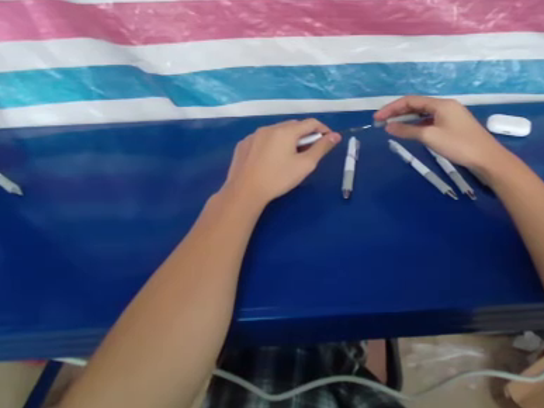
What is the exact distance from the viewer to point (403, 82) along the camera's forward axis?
643mm

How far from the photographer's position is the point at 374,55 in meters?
0.605

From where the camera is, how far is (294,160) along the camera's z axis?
0.444 metres

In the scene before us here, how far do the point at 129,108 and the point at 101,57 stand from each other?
0.110 m

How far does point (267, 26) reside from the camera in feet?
1.859

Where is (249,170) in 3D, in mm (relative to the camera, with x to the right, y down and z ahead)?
(-20, -43, 425)

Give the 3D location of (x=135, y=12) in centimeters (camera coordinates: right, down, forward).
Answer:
(-18.0, -32.3, 52.2)

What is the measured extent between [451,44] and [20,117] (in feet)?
2.238

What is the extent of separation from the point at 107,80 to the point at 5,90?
143 millimetres

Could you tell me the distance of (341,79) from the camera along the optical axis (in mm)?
631

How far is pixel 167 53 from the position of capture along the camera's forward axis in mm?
568

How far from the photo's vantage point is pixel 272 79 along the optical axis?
62.5 centimetres

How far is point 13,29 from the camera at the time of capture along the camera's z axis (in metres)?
0.576

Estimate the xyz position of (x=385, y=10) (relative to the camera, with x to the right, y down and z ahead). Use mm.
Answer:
(157, -350, 538)

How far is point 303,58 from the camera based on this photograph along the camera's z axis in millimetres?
606
